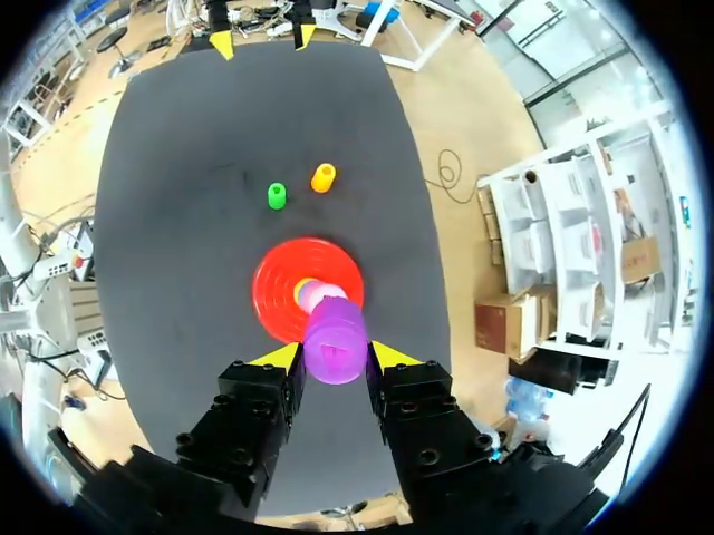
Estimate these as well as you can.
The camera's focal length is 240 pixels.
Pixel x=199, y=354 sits thirty-two centimetres from the camera.
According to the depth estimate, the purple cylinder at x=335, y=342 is eleven centimetres from the camera.
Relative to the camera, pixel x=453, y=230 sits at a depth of one hundred thirty-two centimetres.
